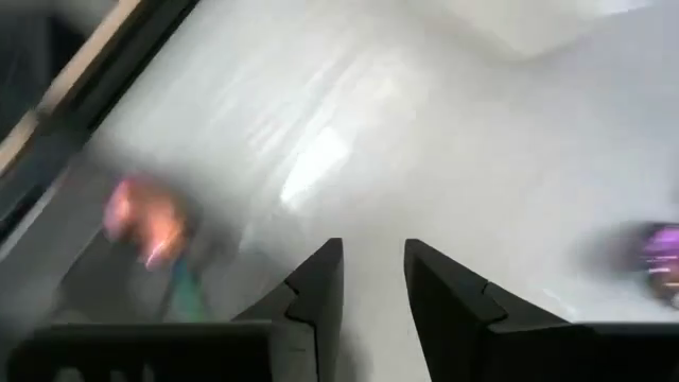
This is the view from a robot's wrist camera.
The teal-handled purple spoon seen at (158, 239) on the left side of the tool? Answer: yes
What is the depth gap between the gripper fingertips and the teal-handled purple spoon seen at (158, 239), along the approach direction only, in millimetres? Answer: The teal-handled purple spoon seen at (158, 239) is 141 millimetres ahead.
